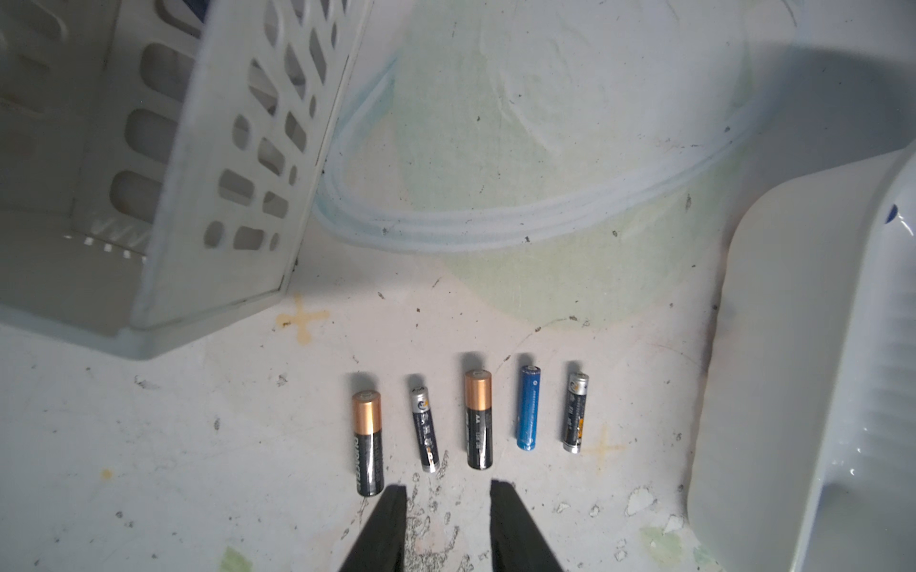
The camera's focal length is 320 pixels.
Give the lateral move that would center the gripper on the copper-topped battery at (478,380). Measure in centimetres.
right 1.4
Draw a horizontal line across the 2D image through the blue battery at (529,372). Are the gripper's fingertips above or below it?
below
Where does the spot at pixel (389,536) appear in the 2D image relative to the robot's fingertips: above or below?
below
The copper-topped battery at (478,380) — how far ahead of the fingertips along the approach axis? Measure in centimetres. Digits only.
6.5
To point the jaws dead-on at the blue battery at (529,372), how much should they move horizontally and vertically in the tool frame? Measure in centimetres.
right 4.2, then down 2.1
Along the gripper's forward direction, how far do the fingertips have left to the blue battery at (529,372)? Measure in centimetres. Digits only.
7.2
